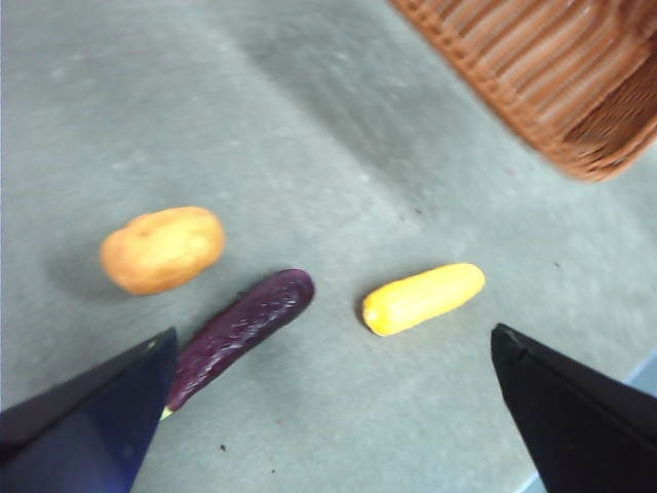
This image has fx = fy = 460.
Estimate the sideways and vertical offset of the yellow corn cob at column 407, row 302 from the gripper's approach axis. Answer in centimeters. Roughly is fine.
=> The gripper should go 6 cm right and 11 cm down.
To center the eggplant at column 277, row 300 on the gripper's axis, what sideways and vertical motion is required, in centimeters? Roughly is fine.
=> The alignment correction needed for the eggplant at column 277, row 300 in the end effector's frame is 5 cm left and 9 cm down.
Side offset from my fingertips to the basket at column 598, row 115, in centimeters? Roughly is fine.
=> It's 21 cm right.
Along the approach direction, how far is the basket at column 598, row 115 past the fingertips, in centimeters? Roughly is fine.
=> 28 cm in the pointing direction.
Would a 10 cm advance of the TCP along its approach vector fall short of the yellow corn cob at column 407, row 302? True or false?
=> true
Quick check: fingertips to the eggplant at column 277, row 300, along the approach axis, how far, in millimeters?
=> Close to 210 mm.
